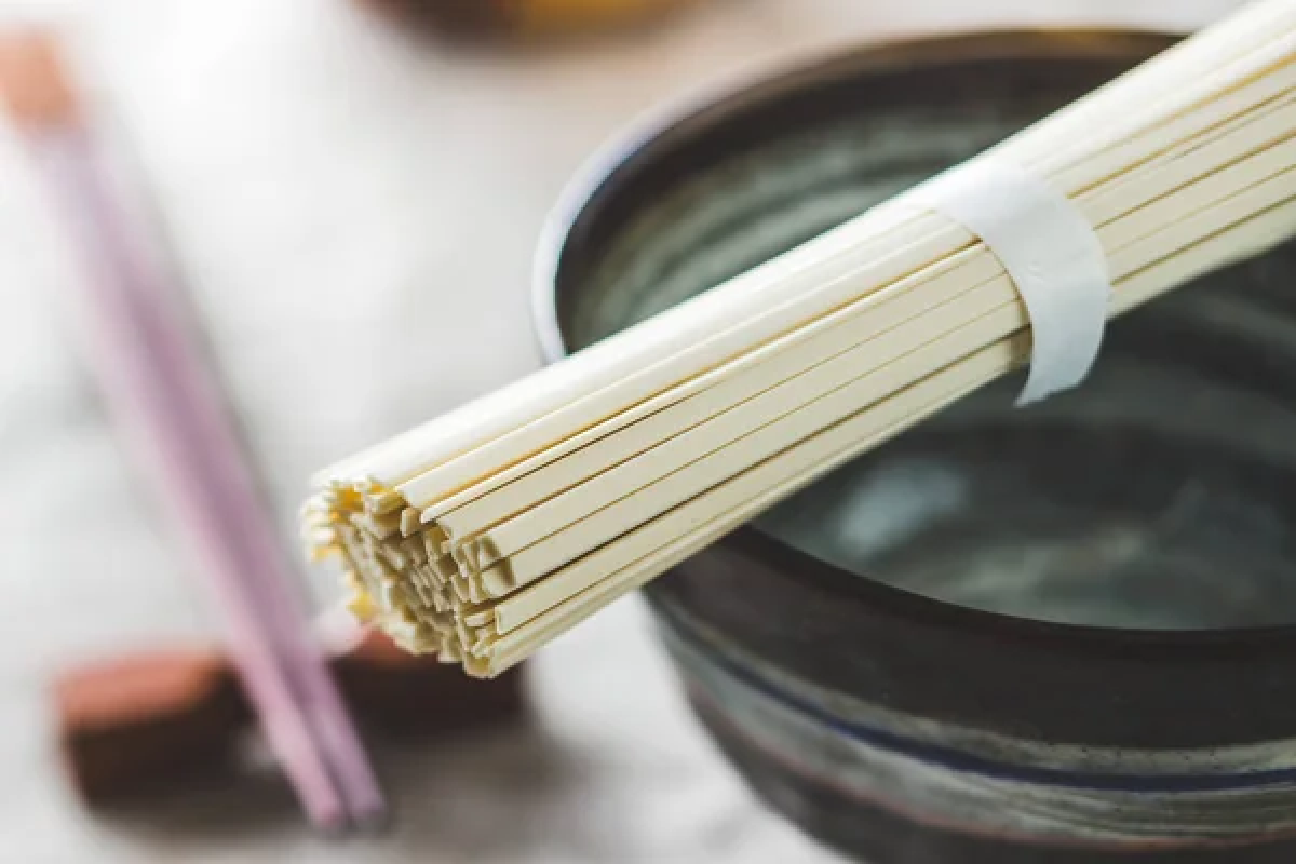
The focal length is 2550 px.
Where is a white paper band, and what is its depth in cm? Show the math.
Pixel: (1035, 264)
Edges: (979, 160), (1091, 366)
Size in the image = √((1091 - 979)² + (366 - 160)²) = 234 px
Real size ≈ 2.6 cm
Depth = focal length · real size / size in the image = 2550 · 2.6 / 234 = 28.3 cm
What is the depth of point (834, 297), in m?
0.273
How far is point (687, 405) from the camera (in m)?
0.263
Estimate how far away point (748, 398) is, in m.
0.266
